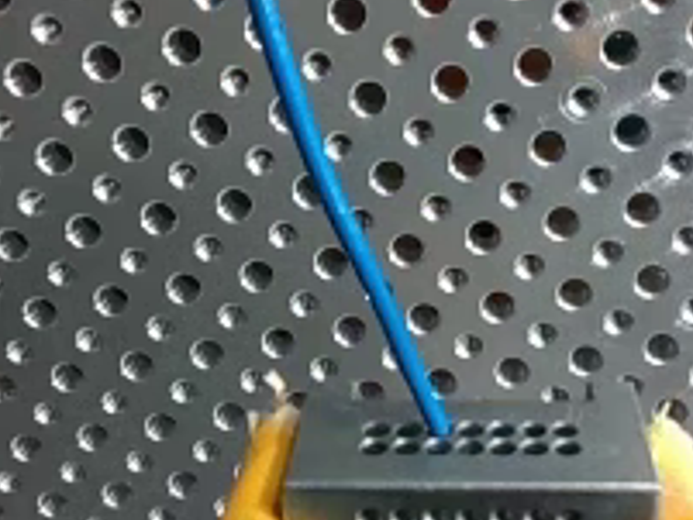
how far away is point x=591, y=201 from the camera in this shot 0.253m
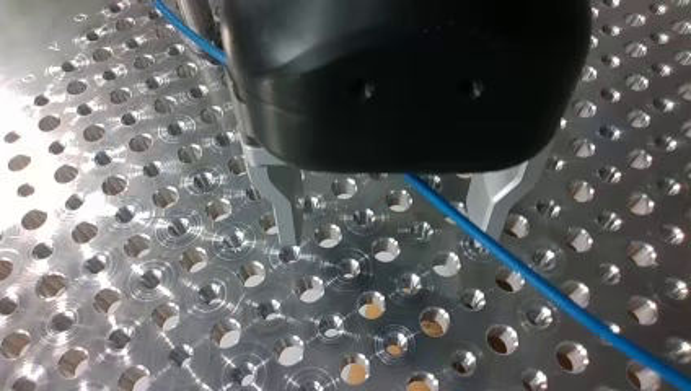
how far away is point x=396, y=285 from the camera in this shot 0.159m
